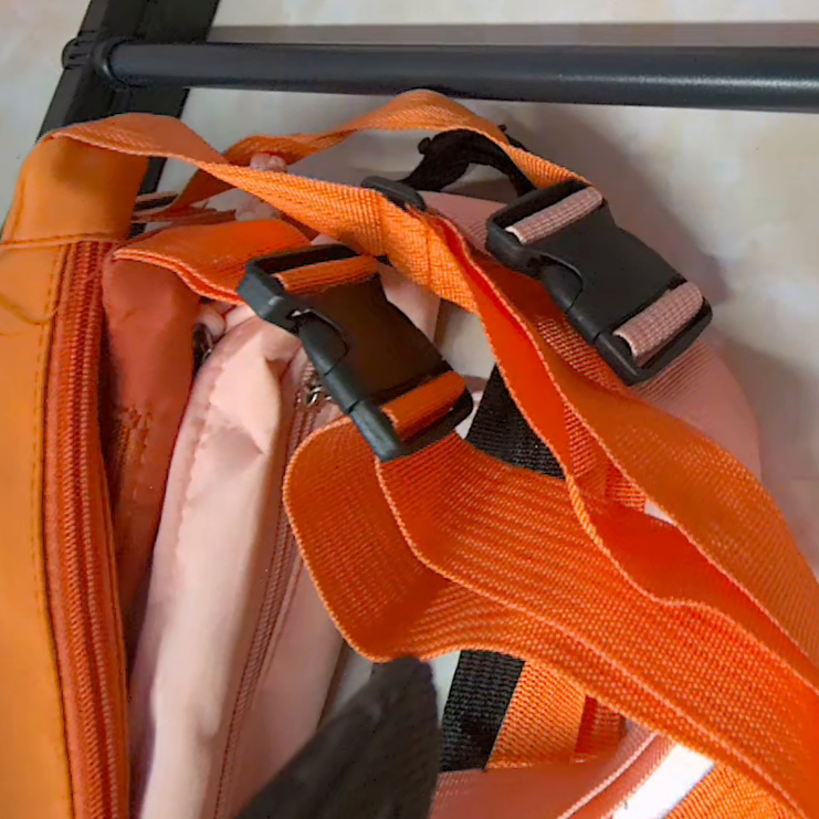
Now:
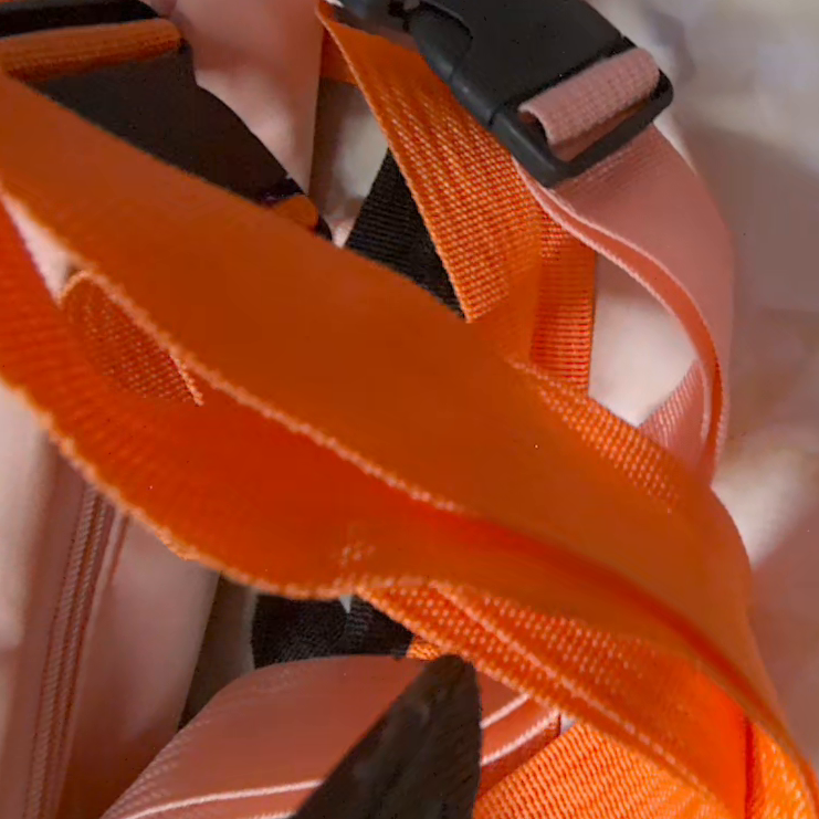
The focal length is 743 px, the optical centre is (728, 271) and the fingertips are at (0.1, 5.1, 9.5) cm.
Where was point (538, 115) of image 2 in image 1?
[626, 336]
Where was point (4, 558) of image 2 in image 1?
[214, 659]
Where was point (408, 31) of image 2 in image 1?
[539, 277]
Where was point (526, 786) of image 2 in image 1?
out of view
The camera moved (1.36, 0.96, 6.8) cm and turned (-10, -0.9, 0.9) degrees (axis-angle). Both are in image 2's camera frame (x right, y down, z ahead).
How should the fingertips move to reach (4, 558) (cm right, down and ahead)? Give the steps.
Match in image 1: (214, 659)
Lens distortion: small
Without the rotation = (214, 659) rotated by (10, 0.9, -0.9) degrees = (271, 510)
Parallax in x = 271 - 4 = 267 px
Pixels from centre = 271 - 728 = -457 px
Depth = (focal length · move right - pixels from centre · move ahead) / parallax = (743 · 1.36 - (-457) · 6.8) / 267 = (1010.48 - (-3107.6)) / 267 = 4118.08 / 267 = 15.4 cm
Right of the camera ≈ -15.0 cm
Down from the camera ≈ 5.6 cm
From the fingertips = (right, down, depth) - fingertips = (-15.0, 5.6, 15.4) - (0.1, 5.1, 9.5) = (-15.1, 0.5, 5.9) cm
Between the fingers? no
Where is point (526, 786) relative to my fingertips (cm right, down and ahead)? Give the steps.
Match in image 1: out of view, so can't triangulate
Depth by eye ≈ 15.1 cm
Right of the camera ≈ -4.1 cm
Down from the camera ≈ 9.8 cm
From the fingertips = (right, down, depth) - fingertips = (-4.1, 9.8, 15.1) - (0.1, 5.1, 9.5) = (-4.2, 4.7, 5.6) cm
Between the fingers? no
